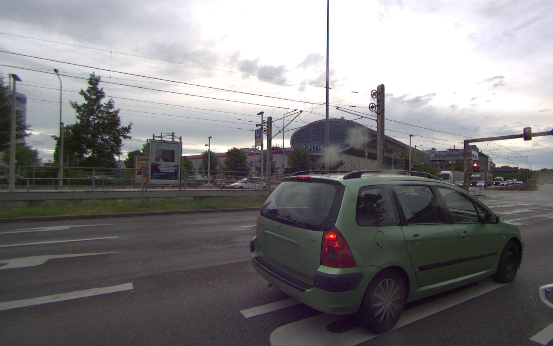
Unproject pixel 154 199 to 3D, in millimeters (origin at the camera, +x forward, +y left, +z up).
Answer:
(11340, 4962, -950)

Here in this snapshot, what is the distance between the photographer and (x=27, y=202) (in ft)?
33.4

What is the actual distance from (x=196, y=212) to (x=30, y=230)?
462cm

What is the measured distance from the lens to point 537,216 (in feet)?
35.0

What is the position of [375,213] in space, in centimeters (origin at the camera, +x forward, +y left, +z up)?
(311, -106, -40)

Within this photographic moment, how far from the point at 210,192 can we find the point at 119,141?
23.7 meters

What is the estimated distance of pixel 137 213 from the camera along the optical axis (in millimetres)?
9682

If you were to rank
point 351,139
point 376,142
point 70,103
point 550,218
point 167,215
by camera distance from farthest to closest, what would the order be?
point 351,139
point 70,103
point 376,142
point 550,218
point 167,215

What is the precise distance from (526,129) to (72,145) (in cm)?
4280

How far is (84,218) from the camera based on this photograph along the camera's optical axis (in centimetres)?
835

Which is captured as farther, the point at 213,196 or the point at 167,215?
the point at 213,196

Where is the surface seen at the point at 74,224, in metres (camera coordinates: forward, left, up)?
(7.54, 5.43, -1.26)

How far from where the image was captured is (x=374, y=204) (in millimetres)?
2997

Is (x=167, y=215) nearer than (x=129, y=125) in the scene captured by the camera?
Yes

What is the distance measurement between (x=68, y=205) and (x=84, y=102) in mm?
26719

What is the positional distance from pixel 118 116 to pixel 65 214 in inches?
1044

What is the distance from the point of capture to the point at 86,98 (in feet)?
102

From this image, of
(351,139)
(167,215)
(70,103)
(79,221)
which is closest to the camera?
(79,221)

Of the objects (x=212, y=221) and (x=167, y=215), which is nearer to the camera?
(x=212, y=221)

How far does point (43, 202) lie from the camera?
10.4 m

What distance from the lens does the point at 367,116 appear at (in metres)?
19.7

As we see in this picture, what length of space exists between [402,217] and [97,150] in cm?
3446

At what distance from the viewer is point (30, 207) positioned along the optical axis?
905 centimetres
